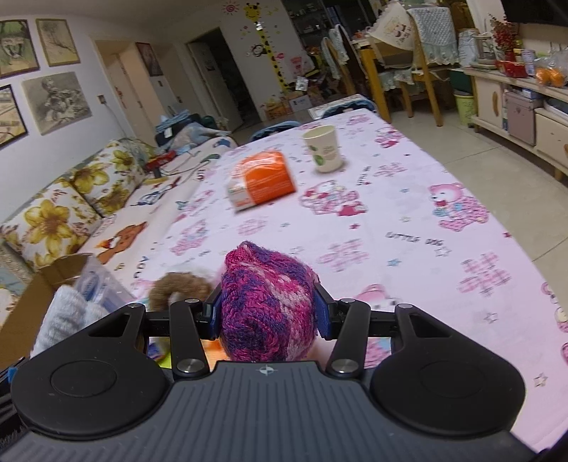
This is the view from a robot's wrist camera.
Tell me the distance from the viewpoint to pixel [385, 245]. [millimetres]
Roughly 240 millimetres.

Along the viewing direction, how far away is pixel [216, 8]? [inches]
Roughly 107.3 inches.

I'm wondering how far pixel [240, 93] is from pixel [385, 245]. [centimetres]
Roughly 446.1 centimetres.

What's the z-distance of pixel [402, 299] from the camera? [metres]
Roughly 0.184 metres.

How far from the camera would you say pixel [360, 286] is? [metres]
Roughly 0.213 metres.

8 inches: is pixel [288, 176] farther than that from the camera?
Yes.

